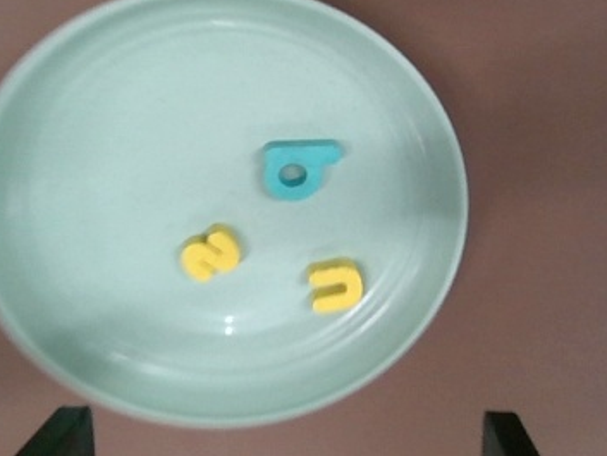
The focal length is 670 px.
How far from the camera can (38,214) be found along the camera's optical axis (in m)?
0.280

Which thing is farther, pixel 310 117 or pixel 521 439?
pixel 310 117

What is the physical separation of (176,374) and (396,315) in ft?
0.349

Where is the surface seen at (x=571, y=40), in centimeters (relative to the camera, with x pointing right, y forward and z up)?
(11.3, 26.9, 7.9)

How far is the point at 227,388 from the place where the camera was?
1.057 ft

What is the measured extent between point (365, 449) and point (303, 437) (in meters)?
0.035

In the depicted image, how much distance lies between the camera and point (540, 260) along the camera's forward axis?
0.318 metres

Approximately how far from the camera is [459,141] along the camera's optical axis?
287mm

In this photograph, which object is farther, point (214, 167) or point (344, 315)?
point (344, 315)

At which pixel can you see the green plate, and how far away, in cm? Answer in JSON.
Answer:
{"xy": [42, 129], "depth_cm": 26.2}

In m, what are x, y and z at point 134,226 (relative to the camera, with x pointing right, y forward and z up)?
(-0.072, 0.290, 0.001)

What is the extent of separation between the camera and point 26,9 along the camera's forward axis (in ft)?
0.817

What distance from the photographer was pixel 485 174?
29.5 centimetres

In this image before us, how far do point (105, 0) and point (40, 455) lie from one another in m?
0.177

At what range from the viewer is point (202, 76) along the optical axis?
261mm

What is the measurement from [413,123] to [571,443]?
0.225 metres

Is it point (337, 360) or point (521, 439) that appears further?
point (337, 360)

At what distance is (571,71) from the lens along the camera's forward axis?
27.5 cm
